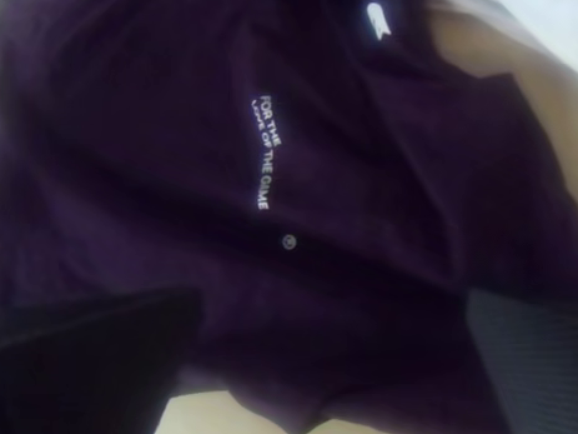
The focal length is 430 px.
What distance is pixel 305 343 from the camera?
0.832 ft

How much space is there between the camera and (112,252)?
30.9cm

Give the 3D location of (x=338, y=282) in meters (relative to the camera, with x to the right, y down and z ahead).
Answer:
(0.030, 0.039, 0.257)

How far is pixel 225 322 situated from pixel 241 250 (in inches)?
1.89

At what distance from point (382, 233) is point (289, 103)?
0.351 ft

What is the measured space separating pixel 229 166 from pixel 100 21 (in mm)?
228

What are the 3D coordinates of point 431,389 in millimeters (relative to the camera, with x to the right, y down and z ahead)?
(79, 101, 224)

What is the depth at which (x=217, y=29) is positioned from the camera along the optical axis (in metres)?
0.31

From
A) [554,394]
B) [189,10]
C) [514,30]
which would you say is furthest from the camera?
[189,10]

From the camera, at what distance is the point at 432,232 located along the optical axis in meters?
0.24

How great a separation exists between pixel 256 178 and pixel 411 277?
11.7cm

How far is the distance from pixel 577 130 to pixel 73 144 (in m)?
0.40

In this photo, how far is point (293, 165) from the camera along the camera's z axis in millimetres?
274

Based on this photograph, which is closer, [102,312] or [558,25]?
[102,312]

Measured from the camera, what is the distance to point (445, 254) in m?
0.23

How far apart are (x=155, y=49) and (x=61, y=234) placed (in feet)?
0.57

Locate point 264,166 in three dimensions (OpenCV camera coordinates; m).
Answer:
(-0.017, -0.033, 0.281)

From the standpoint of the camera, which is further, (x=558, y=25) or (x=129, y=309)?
(x=558, y=25)

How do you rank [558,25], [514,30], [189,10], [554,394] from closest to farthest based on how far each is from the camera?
[554,394] → [558,25] → [514,30] → [189,10]

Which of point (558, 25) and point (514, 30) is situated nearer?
point (558, 25)

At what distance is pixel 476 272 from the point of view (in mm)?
217

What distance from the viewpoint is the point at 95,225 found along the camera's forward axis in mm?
318

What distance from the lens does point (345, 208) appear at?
0.856 ft
